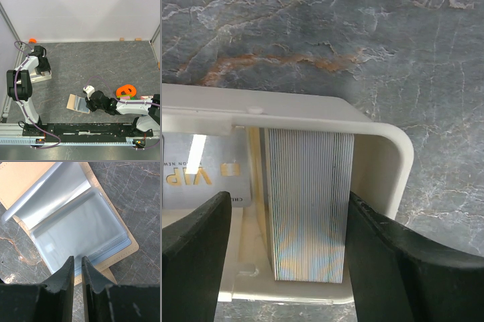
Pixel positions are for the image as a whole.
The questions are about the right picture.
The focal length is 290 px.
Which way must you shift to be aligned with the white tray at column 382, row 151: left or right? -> Right
